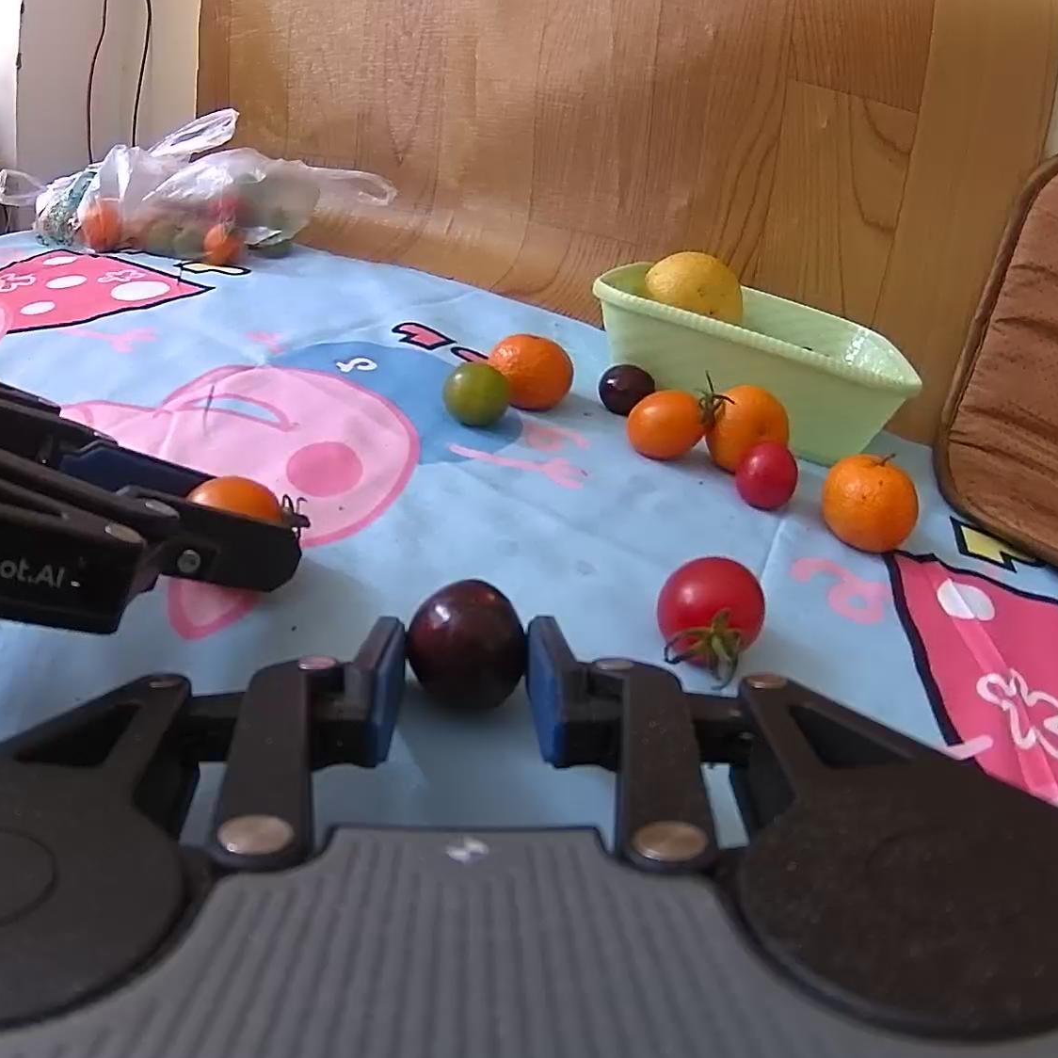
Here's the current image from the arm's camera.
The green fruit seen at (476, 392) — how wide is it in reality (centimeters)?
Roughly 2.7 centimeters
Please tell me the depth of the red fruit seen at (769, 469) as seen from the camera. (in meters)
Roughly 0.249 meters
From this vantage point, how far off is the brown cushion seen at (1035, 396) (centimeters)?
Roughly 33.0 centimeters
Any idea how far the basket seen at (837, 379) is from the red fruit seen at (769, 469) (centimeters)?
Roughly 6.8 centimeters
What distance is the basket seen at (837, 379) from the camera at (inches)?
Roughly 10.9 inches
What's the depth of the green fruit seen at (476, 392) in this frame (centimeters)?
Roughly 27.8 centimeters
